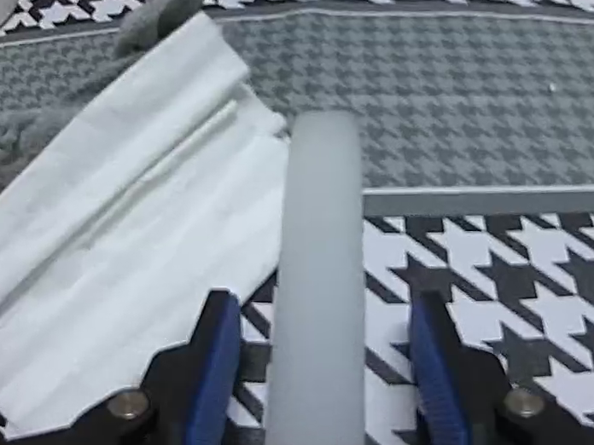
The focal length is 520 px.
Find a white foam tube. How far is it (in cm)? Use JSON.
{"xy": [315, 380], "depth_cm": 11.6}
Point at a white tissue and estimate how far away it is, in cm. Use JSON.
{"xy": [149, 207], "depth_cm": 14.9}
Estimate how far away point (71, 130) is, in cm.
14.6
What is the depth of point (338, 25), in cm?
22.6
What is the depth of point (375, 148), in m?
0.17
